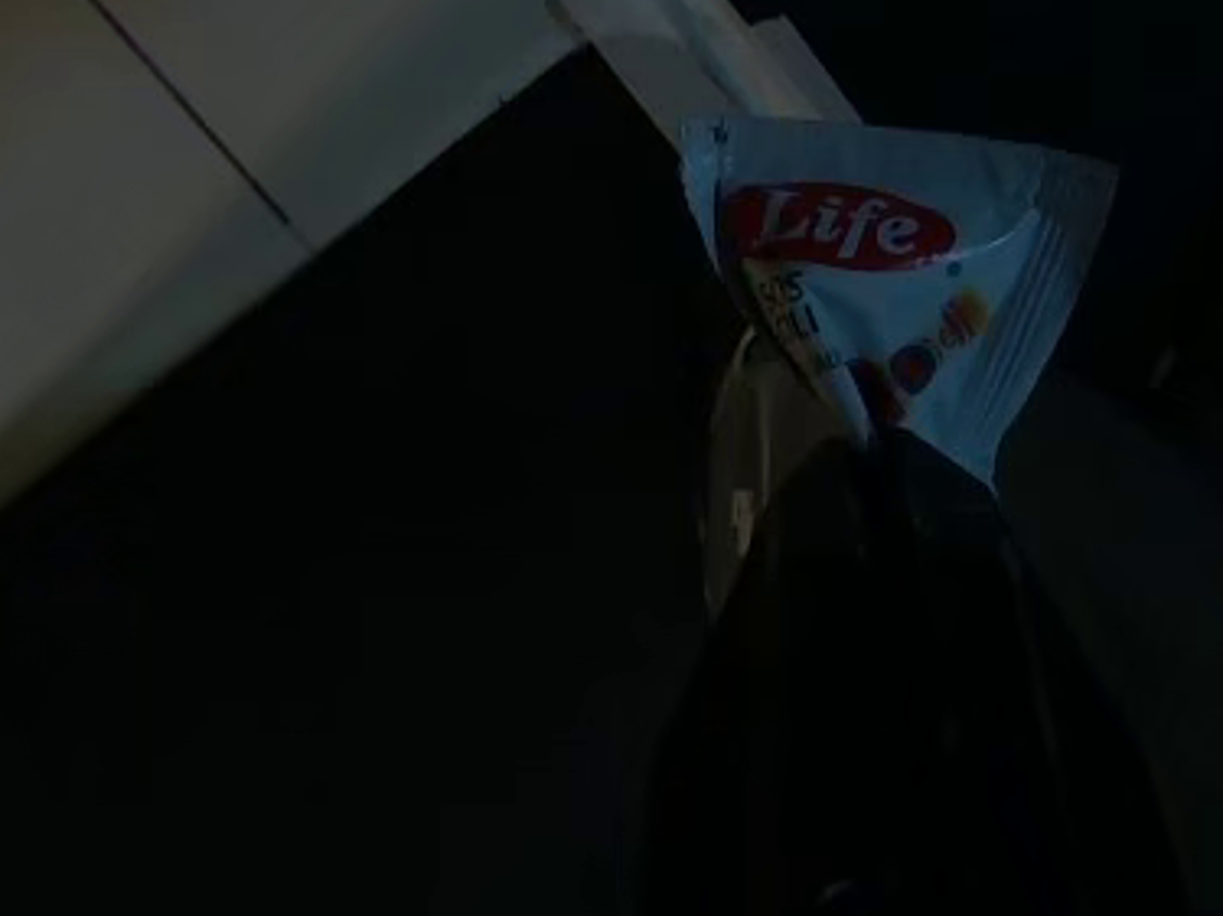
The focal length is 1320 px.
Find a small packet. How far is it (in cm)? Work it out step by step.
Position in the image: (885, 288)
Edge pixels: (687, 191), (1064, 330)
Span in pixels = √((1064 − 687)² + (330 − 191)²) = 402 px
Physical span ≈ 3.9 cm
Distance from the camera = focal length × physical span ÷ span in pixels = 1320 × 3.9 ÷ 402 = 12.8 cm
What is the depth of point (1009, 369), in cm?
12.2
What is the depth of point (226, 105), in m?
0.53
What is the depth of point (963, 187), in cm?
13.0
